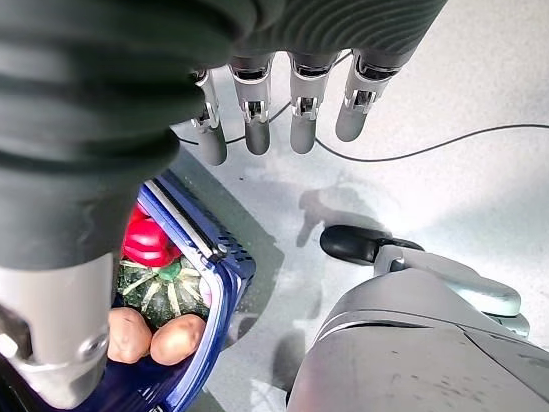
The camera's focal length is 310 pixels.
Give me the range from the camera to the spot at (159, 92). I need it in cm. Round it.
5 centimeters
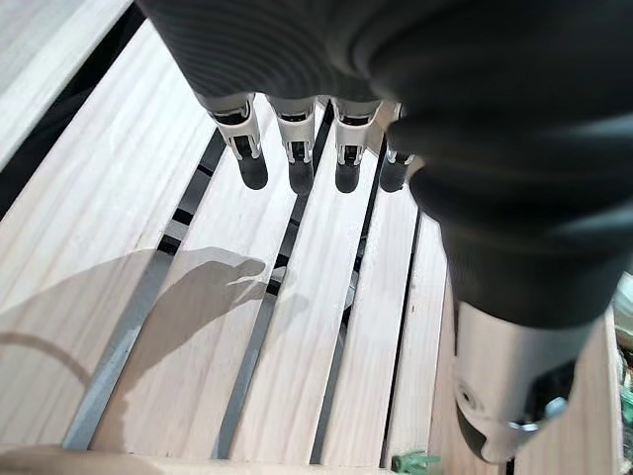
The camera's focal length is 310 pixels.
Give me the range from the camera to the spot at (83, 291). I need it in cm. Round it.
15 centimeters
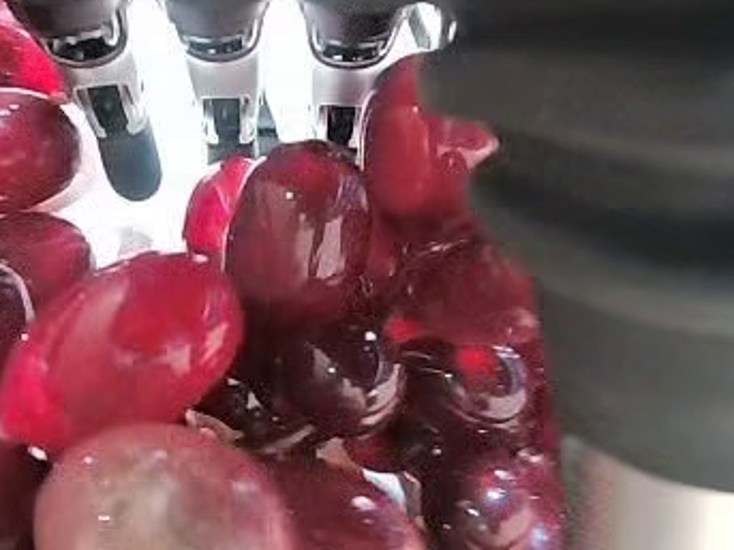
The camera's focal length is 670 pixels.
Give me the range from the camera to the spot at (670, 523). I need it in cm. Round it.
6 centimeters
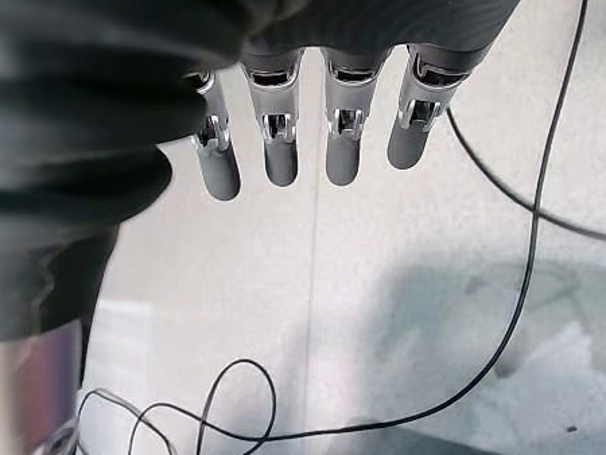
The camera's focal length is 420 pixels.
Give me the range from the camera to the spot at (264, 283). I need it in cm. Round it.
74 centimeters
